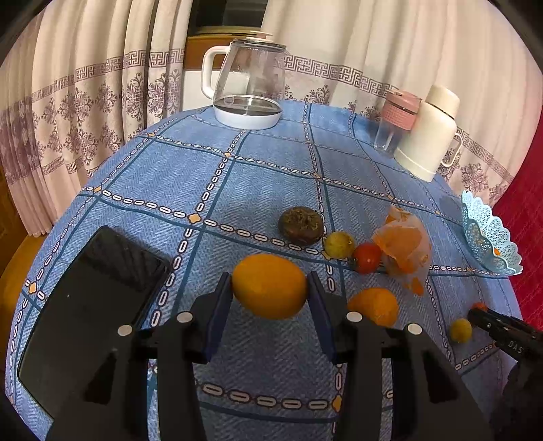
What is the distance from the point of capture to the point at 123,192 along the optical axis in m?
0.18

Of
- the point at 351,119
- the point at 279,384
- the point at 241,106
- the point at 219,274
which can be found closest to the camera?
the point at 279,384

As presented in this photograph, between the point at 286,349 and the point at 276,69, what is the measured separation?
1.915 feet

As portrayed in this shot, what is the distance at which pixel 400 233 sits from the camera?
0.16 meters

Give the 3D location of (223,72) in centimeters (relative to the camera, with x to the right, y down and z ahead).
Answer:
(-9.9, -32.2, 35.2)

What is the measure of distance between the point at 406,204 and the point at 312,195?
0.17 metres

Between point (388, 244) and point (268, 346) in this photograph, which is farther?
point (388, 244)

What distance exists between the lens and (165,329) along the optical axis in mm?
62

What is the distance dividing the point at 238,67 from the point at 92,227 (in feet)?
1.34

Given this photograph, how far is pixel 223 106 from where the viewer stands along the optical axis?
0.38 m

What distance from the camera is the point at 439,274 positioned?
18.7 cm

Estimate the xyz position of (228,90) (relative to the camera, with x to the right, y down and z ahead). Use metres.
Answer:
(-0.097, -0.316, 0.417)

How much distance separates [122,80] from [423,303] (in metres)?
0.81

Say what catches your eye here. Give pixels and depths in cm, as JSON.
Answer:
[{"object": "large orange", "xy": [269, 286], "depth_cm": 10.3}]

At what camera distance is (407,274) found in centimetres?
15.5

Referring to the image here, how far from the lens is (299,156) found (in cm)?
31.2

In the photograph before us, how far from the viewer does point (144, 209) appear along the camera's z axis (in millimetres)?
173

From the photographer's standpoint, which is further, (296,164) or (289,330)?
(296,164)
